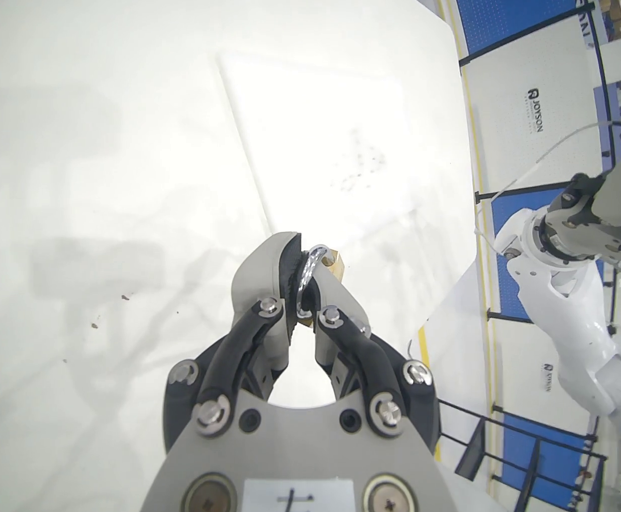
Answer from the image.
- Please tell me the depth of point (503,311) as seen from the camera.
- 123.9 in, roughly.
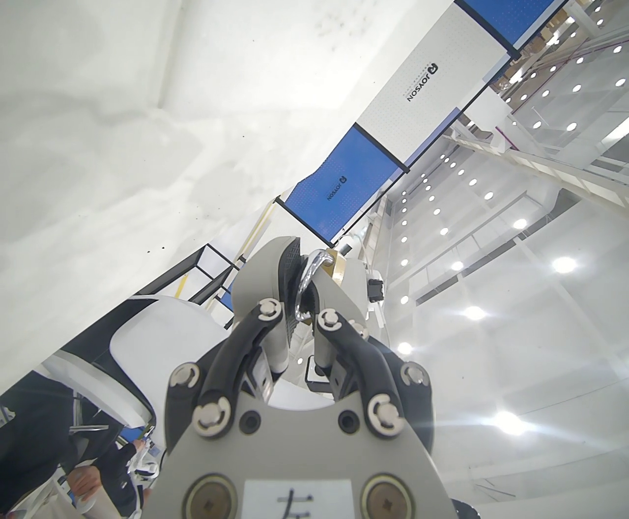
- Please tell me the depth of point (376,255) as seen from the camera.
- 359.6 in, roughly.
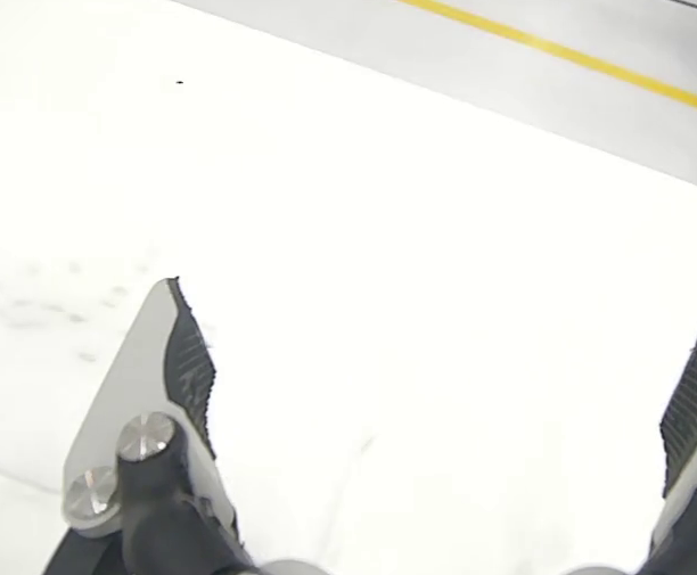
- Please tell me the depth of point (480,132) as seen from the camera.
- 16.2 in, roughly.
